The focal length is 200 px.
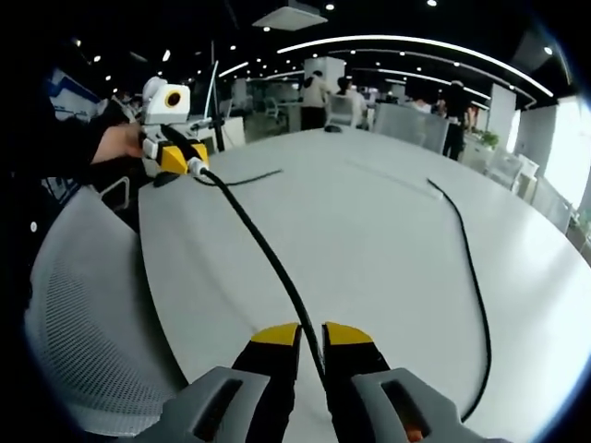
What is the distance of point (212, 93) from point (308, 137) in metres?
0.50

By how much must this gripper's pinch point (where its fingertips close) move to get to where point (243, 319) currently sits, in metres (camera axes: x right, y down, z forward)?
(-0.070, 0.038, 0.069)

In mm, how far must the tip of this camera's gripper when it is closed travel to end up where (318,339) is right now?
71

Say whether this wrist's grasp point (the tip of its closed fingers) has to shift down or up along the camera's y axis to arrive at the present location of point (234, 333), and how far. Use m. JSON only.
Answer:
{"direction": "down", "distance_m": 0.050}

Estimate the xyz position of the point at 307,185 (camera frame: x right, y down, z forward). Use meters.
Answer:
(0.011, -0.099, 0.438)

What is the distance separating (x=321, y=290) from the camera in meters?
0.23

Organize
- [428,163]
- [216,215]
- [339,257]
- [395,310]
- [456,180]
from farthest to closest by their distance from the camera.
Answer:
[428,163], [456,180], [216,215], [339,257], [395,310]

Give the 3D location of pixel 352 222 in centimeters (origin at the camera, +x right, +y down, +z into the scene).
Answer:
(8.4, -1.1, 33.0)

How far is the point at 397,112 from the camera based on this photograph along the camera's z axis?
919mm

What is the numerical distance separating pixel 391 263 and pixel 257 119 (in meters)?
5.33

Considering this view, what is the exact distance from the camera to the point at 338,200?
387 millimetres

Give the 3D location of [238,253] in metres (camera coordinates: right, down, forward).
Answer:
(-0.095, 0.035, 0.275)

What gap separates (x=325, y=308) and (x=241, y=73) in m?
6.01

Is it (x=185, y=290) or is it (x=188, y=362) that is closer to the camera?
(x=188, y=362)

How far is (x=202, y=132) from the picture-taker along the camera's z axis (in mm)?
1608

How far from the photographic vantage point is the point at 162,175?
0.50 m

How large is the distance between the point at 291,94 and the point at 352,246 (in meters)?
5.79

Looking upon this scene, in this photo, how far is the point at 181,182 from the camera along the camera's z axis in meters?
0.49

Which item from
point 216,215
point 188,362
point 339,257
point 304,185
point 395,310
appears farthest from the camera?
point 304,185

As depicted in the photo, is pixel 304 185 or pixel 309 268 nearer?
pixel 309 268

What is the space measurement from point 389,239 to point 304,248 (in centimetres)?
13.8

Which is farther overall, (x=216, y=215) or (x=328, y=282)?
(x=216, y=215)

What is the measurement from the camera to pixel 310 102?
310.5 cm

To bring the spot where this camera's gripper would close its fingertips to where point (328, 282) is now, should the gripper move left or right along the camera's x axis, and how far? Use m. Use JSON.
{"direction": "right", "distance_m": 0.027}

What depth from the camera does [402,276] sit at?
237 millimetres

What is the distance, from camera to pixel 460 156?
1982 mm

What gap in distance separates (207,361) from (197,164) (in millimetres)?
206
